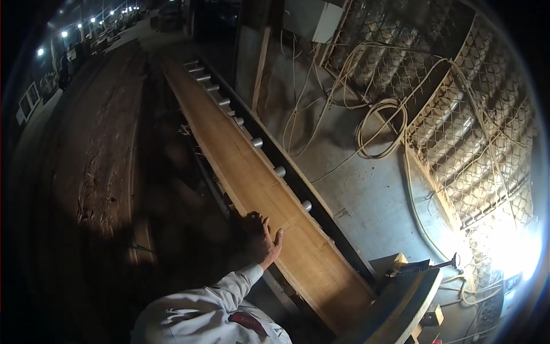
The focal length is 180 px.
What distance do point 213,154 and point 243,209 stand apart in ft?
0.962

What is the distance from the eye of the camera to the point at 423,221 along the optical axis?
73.0 centimetres

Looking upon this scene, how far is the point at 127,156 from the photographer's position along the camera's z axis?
91.0cm

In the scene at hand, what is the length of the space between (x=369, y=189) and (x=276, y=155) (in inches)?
27.61

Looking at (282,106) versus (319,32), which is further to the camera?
(282,106)

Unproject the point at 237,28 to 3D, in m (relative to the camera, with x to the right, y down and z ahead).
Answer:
(-0.455, -1.841, 1.594)

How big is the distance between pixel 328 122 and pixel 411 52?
780 mm

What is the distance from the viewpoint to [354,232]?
4.324 feet

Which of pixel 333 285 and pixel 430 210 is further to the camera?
pixel 430 210

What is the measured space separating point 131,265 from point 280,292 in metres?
0.820

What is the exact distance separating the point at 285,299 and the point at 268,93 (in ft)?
5.643

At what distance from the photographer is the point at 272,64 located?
1406 mm

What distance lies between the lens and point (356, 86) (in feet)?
3.033

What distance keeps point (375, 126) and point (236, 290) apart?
103.1cm

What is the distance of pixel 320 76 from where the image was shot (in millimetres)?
1042

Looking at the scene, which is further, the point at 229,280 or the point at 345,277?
the point at 345,277

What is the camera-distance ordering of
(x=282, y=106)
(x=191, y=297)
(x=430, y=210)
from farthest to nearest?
1. (x=282, y=106)
2. (x=430, y=210)
3. (x=191, y=297)

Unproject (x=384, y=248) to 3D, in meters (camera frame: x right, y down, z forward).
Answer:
(0.836, 0.552, 1.059)

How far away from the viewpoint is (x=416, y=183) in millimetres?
737

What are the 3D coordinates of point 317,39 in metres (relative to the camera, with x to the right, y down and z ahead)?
(0.267, -0.830, 0.814)

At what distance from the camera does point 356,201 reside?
122.7 centimetres

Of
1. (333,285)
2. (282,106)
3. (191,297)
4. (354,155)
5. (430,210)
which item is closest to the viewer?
(191,297)

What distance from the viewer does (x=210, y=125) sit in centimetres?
81.8
